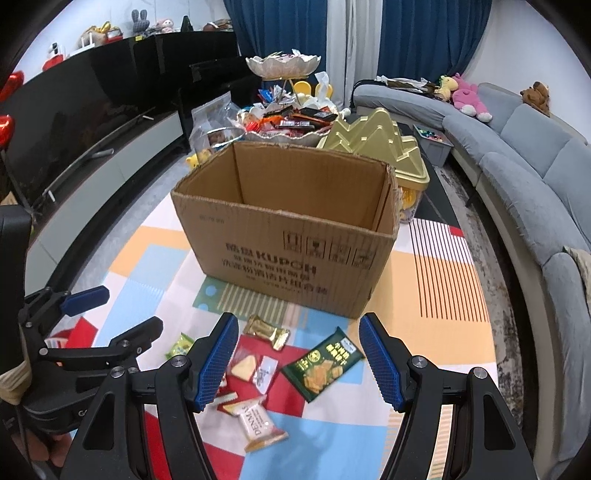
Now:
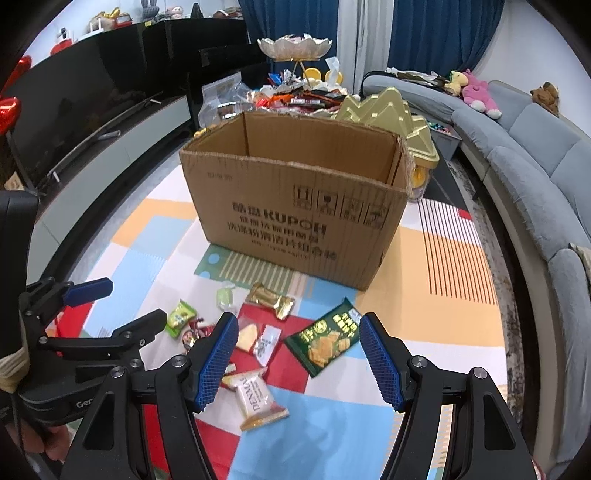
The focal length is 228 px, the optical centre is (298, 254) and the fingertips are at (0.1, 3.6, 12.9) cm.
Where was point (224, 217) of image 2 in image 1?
[218, 254]
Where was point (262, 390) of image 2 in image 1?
[262, 416]
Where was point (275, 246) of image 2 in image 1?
[269, 282]
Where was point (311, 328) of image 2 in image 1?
[306, 358]
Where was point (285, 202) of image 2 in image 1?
[276, 245]
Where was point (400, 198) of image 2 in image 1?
[386, 242]
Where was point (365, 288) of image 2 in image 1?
[357, 317]
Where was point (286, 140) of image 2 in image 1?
[276, 171]
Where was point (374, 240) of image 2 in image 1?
[363, 278]
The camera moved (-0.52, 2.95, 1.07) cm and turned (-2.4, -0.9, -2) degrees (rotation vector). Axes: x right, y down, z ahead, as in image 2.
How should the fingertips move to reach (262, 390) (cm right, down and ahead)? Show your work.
Same point in image 1: (262, 416)
Lens distortion: too large to triangulate
Depth by eye ≈ 18.3 cm
Right of the camera ≈ -3.4 cm
Down from the camera ≈ 12.7 cm
Offset = (right, down, depth) - fingertips = (-3.4, 12.7, 18.3) - (0.1, 3.6, 12.9) = (-3.5, 9.1, 5.4) cm
Is that point where the fingertips would close? no
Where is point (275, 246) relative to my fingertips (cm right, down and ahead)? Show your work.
Same point in image 1: (269, 282)
Lens distortion: small
Corrected for the turn = (269, 282) rotated by (2.4, 0.9, 2) degrees = (272, 271)
Disparity in y = 271 - 246 = 25 px
Pixels from centre = 271 - 254 = 17 px
Depth = (focal length · move down - pixels from centre · move ahead) / disparity = (228 · 2.95 - 17 · 1.07) / 25 = (672.6 - 18.19) / 25 = 654.41 / 25 = 26.2 cm
Right of the camera = (x - centre x) · depth / focal length = (275 - 298) · 26.2 / 228 = -2.6 cm
Down from the camera = (y - centre y) · depth / focal length = (246 - 254) · 26.2 / 228 = -0.9 cm
Offset = (right, down, depth) - fingertips = (-2.6, -0.9, 26.2) - (0.1, 3.6, 12.9) = (-2.7, -4.5, 13.3) cm
Is that point where the fingertips would close? no
